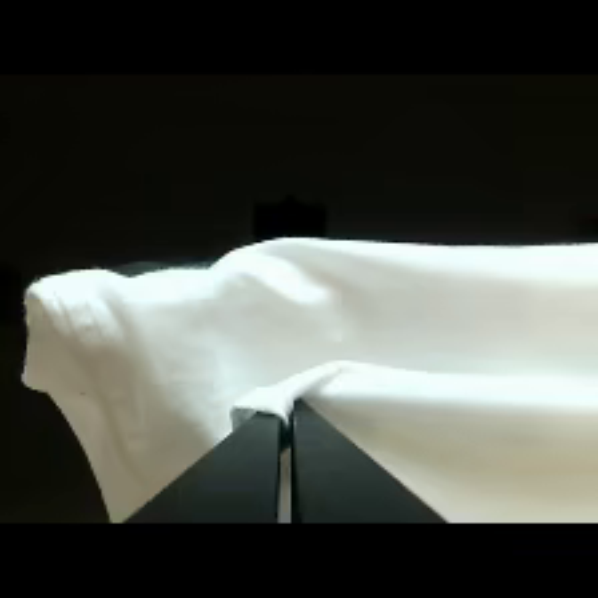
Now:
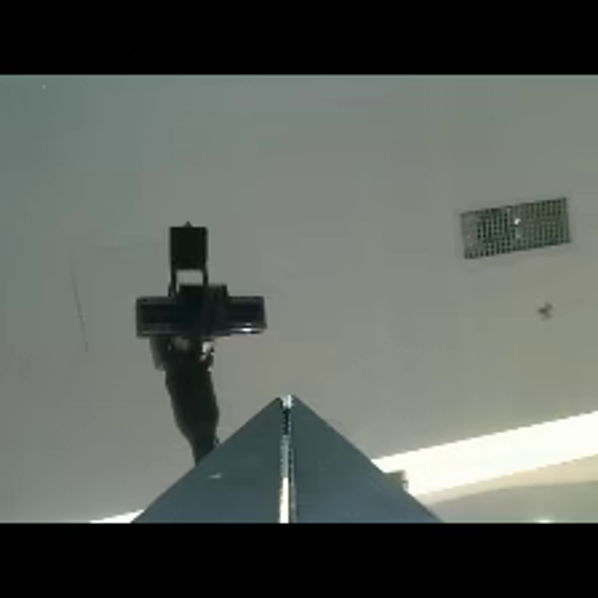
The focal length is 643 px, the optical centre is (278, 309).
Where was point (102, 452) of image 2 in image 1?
out of view
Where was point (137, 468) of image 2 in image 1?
out of view
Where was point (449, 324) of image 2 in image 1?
out of view
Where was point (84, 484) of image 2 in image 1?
out of view
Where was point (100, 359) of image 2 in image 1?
out of view
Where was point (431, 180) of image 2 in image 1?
out of view
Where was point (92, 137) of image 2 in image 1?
out of view
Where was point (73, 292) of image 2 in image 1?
out of view
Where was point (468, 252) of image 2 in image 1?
out of view
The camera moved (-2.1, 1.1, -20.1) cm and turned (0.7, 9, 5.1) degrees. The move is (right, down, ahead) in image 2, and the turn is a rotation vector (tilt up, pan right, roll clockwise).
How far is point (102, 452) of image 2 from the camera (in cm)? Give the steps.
In image 1: out of view, so can't triangulate
Estimated depth ~ 40.4 cm
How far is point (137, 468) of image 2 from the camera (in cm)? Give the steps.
In image 1: out of view, so can't triangulate
Estimated depth ~ 40.7 cm
